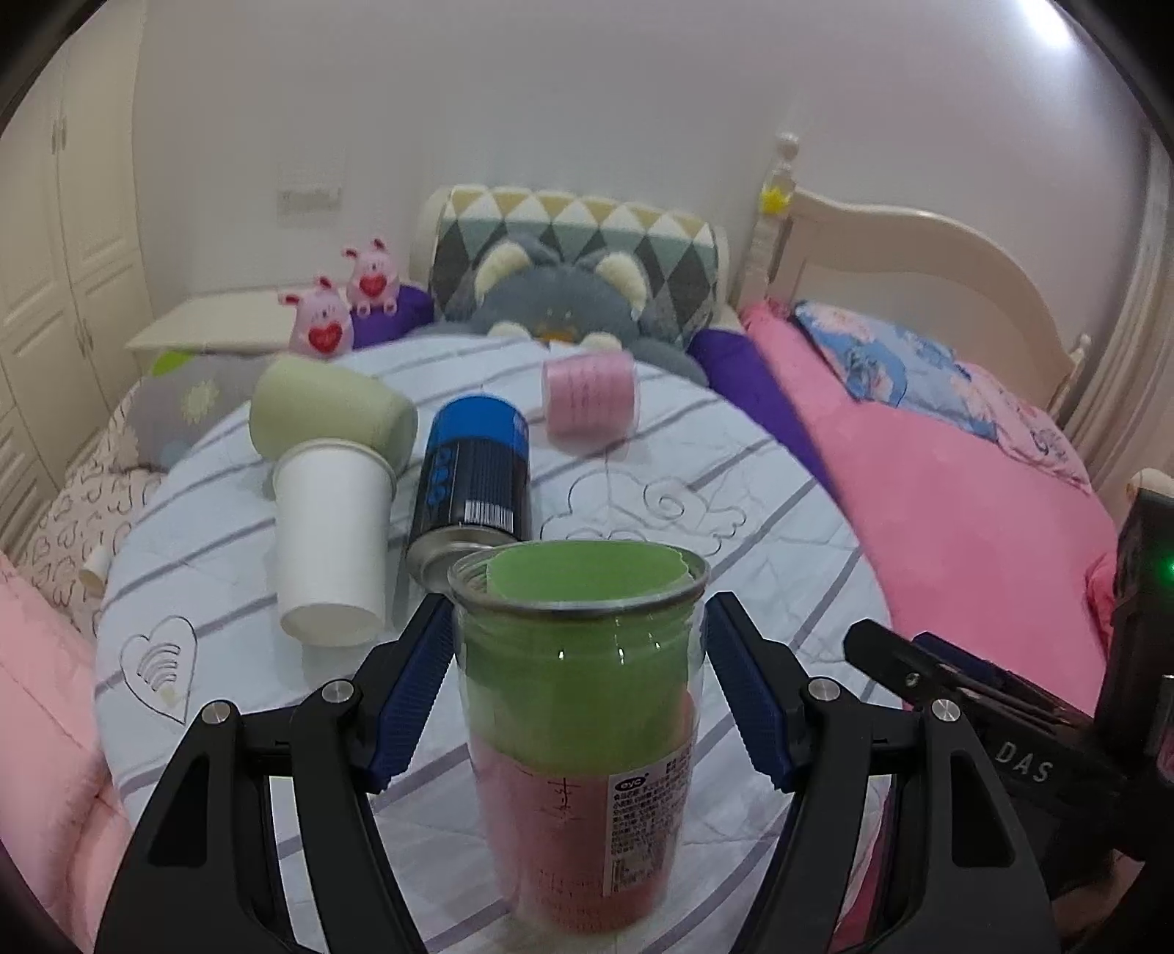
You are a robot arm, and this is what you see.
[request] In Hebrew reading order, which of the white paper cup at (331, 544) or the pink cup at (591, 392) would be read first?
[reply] the pink cup
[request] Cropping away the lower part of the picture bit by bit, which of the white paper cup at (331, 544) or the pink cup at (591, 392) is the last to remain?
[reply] the pink cup
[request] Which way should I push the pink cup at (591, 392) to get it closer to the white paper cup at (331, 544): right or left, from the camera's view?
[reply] left
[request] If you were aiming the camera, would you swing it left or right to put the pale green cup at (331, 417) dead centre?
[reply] left
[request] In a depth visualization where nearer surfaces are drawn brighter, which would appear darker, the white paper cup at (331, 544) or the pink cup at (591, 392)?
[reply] the pink cup
